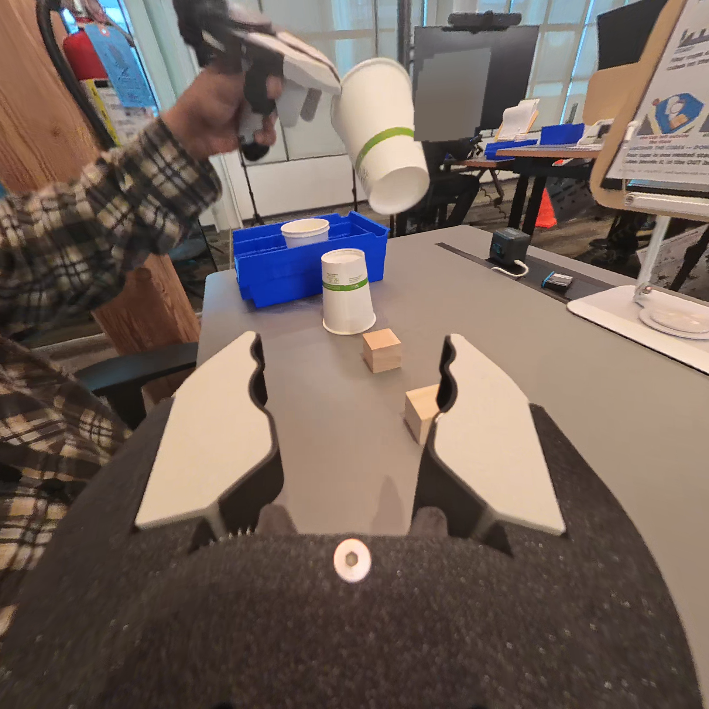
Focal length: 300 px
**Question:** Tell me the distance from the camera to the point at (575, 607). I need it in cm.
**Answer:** about 4.7 cm

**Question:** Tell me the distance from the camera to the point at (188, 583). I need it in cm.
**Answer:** about 4.6 cm

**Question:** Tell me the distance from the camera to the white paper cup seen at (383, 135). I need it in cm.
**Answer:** about 27.1 cm

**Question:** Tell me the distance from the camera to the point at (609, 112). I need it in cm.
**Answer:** about 158.4 cm

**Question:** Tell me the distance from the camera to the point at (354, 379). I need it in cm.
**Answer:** about 38.1 cm

